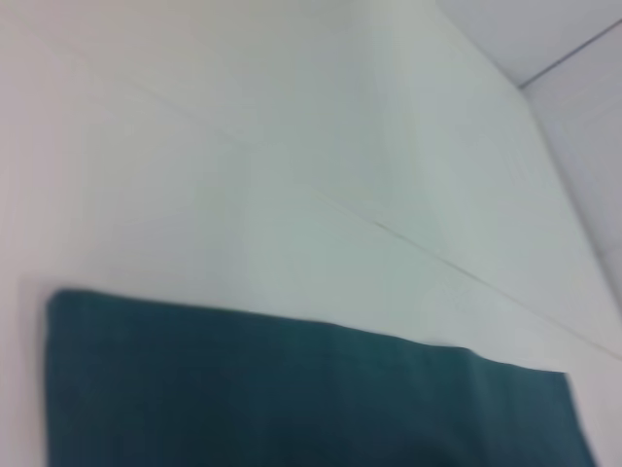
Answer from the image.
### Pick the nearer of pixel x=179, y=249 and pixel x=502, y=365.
pixel x=179, y=249

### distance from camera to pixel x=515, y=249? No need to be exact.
~73 cm

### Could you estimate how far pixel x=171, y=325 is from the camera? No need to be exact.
~29 cm

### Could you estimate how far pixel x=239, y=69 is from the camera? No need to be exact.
~45 cm

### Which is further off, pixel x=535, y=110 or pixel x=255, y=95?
pixel x=535, y=110

